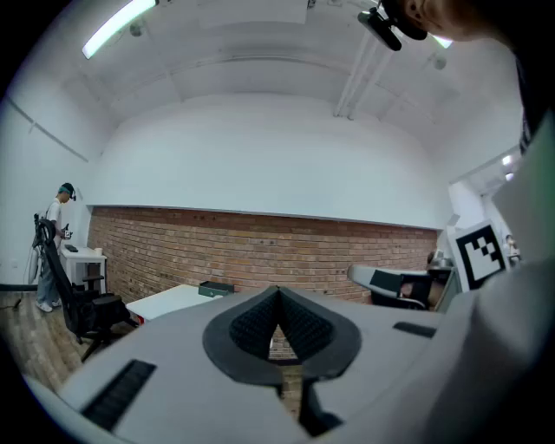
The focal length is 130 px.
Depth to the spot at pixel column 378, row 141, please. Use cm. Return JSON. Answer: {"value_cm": 128.8}
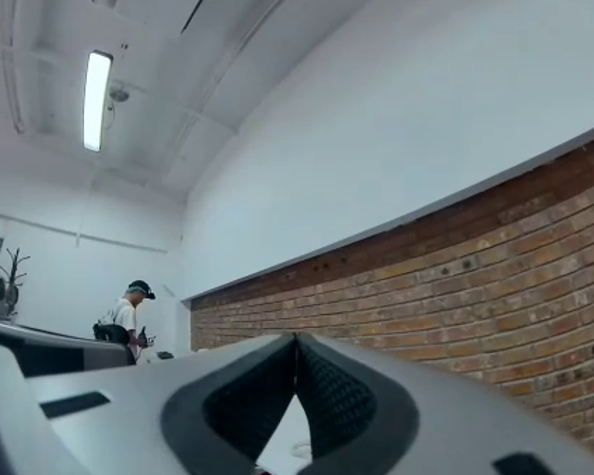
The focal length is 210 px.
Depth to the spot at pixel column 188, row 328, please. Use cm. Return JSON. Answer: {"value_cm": 262.3}
